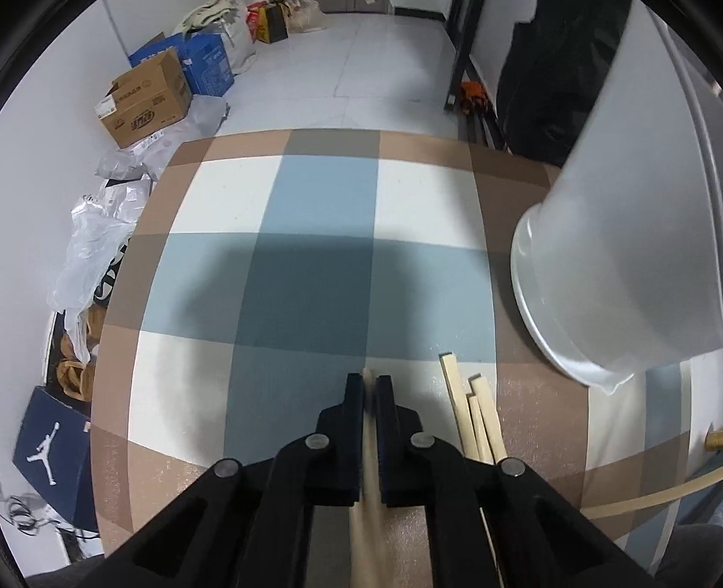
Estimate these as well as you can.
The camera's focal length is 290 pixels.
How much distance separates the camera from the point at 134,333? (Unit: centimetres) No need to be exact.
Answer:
The depth is 13 cm.
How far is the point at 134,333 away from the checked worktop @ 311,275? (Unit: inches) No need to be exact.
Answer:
4 in
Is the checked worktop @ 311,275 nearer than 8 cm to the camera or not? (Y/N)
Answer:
N.
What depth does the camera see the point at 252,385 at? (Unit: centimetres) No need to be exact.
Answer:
12 cm from the camera.
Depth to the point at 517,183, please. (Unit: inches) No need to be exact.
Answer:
Close to 7 in.
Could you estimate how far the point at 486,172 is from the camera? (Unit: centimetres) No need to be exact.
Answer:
Somewhere near 18 cm.
